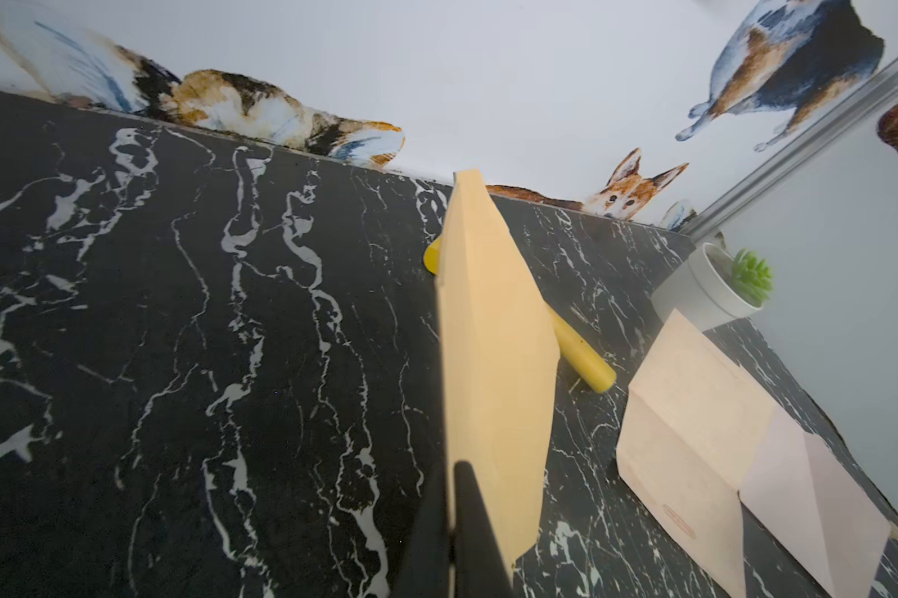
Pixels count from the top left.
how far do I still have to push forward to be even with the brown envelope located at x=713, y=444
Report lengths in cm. ~19.6 centimeters
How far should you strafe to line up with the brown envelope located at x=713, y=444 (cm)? Right by 25.8 centimeters
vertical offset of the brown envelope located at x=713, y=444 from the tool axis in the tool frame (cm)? Down by 22.5 centimeters
